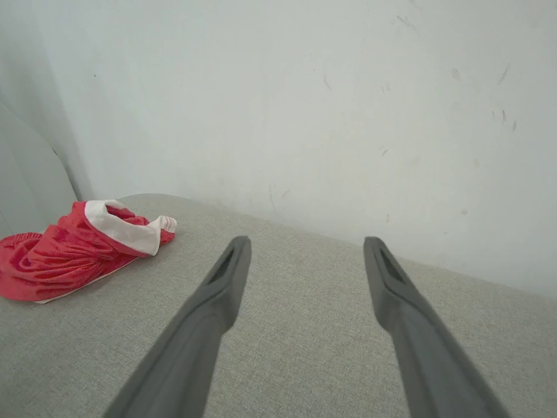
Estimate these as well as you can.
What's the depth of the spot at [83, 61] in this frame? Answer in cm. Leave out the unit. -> 78.2
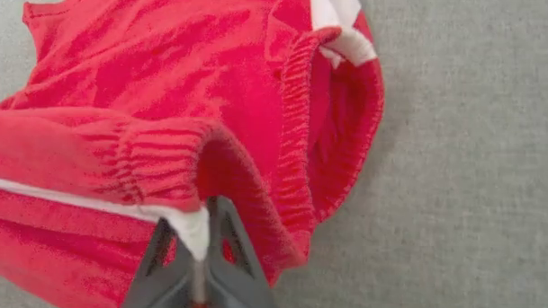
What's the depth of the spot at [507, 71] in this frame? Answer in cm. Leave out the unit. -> 20.9
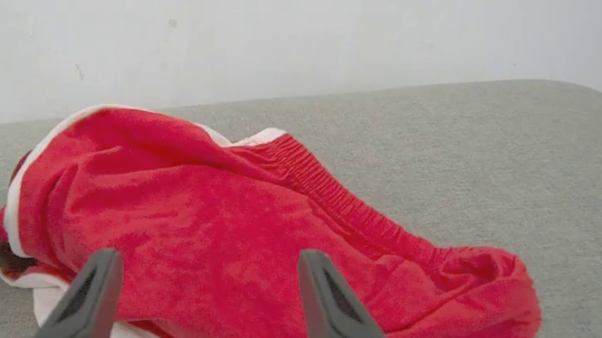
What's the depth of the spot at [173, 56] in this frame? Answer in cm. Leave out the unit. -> 55.2
